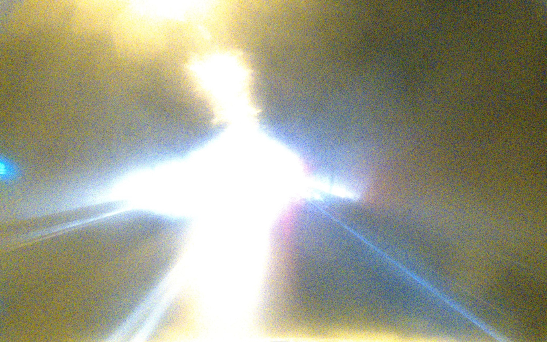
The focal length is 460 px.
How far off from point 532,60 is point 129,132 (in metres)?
18.4

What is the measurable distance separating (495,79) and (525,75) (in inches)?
36.0

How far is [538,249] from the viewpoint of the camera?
6.39 m

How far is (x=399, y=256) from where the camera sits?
315 inches

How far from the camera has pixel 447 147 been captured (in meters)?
9.99

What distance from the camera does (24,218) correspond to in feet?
39.5

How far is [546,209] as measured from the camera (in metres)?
6.38

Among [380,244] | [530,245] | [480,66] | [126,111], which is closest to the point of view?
[530,245]

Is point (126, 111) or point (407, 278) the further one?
point (126, 111)

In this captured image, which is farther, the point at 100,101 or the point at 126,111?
the point at 126,111

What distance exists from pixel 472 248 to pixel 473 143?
6.54 ft

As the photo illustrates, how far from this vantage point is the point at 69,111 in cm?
1511

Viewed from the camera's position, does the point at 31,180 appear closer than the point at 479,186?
No

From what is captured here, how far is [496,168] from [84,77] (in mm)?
12978

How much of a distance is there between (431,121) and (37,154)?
10593 mm

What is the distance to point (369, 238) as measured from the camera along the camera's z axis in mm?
10403

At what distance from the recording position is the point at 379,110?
14.9 metres

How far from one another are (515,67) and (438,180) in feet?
12.5

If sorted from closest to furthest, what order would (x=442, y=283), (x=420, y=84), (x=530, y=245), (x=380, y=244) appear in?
(x=442, y=283)
(x=530, y=245)
(x=380, y=244)
(x=420, y=84)

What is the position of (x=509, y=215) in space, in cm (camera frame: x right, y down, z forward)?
(371, 71, 737)

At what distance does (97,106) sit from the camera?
659 inches

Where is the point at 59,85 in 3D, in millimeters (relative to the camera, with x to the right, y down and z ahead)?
(-6590, -2380, 13878)

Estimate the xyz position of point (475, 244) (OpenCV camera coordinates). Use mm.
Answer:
(3505, 1299, 8169)
